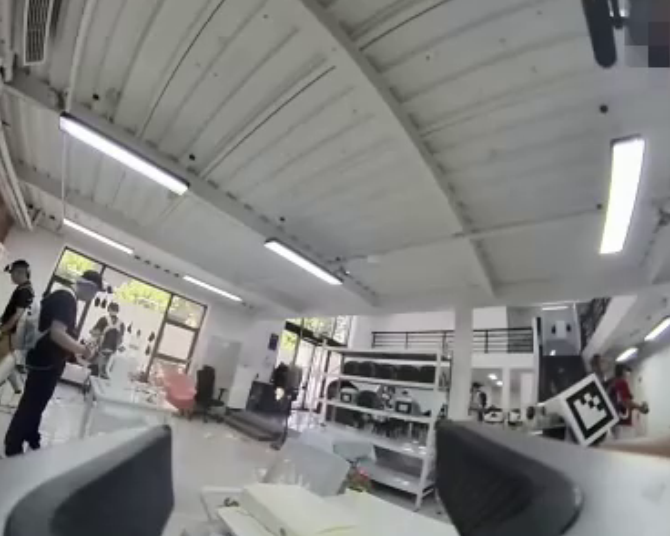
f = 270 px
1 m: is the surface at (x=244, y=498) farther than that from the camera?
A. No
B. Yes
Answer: A. No
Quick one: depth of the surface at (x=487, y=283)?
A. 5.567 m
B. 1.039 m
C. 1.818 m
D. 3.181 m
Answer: D. 3.181 m
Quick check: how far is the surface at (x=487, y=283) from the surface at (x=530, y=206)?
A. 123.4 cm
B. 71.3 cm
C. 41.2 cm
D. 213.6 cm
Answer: A. 123.4 cm
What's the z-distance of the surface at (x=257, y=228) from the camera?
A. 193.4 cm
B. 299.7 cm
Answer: B. 299.7 cm
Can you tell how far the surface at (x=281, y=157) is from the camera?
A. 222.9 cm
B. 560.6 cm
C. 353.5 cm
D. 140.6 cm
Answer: A. 222.9 cm
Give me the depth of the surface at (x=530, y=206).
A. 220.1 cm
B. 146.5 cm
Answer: A. 220.1 cm
